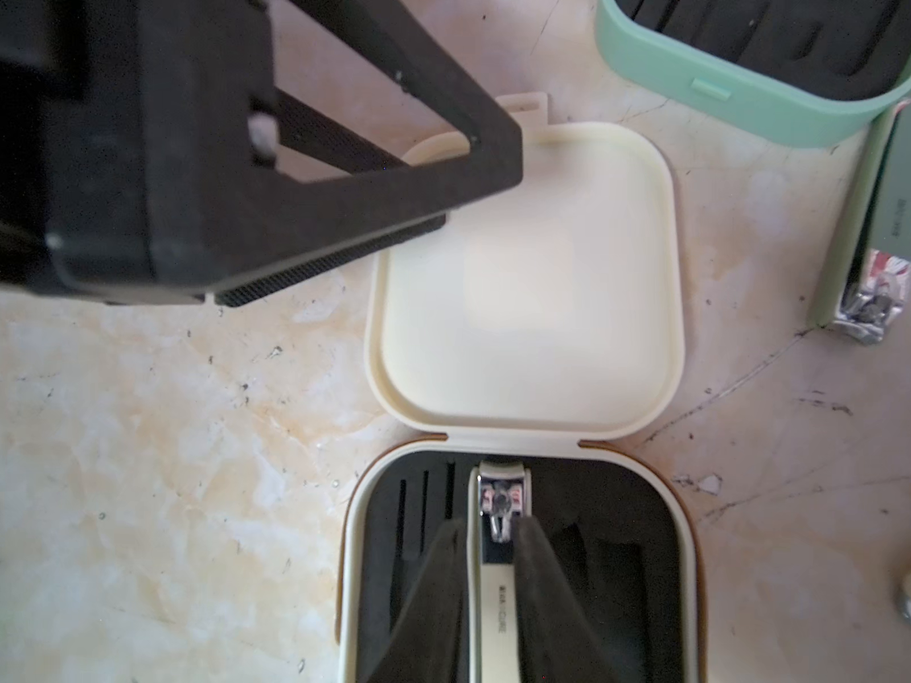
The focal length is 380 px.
Put a dot at the midpoint of the green-handled clipper located at (892, 225) and the cream-handled nail clipper located at (496, 591): is the green-handled clipper located at (892, 225) to the dot's right or left?
Right.

Which direction should the green-handled clipper located at (892, 225) be nudged, left or right, to bring it sideways toward the cream-handled nail clipper located at (496, 591) in the picture?
Left.

